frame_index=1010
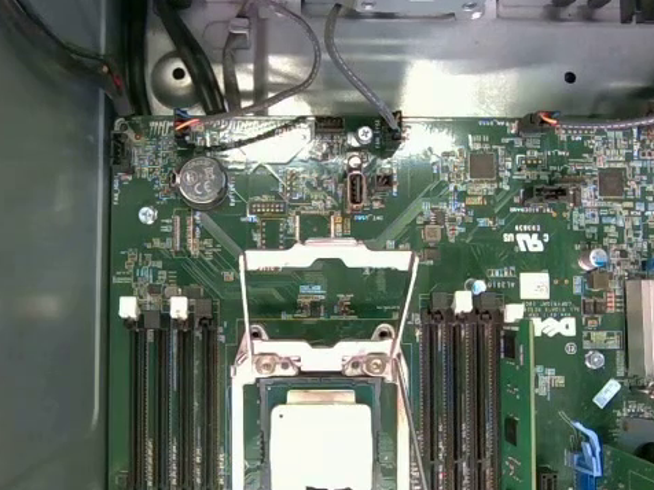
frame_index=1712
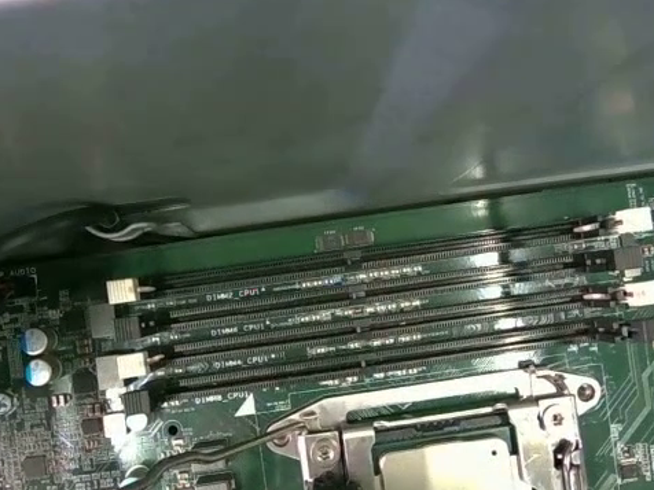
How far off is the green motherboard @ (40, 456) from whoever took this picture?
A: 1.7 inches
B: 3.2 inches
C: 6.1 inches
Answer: C
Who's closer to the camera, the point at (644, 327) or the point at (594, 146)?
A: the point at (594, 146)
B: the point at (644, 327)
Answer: A
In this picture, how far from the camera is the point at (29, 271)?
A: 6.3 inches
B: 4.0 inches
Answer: A
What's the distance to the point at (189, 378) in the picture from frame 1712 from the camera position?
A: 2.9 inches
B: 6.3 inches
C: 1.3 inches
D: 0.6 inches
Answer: B
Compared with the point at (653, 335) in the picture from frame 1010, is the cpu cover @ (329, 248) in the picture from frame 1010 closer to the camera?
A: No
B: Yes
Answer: B
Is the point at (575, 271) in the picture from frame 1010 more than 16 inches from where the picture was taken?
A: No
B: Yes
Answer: A
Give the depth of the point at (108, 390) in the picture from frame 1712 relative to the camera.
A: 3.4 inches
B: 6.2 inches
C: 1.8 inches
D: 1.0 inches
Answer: B
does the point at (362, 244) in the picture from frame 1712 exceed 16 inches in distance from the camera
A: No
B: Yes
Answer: A
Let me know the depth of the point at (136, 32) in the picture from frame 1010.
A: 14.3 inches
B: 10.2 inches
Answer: B
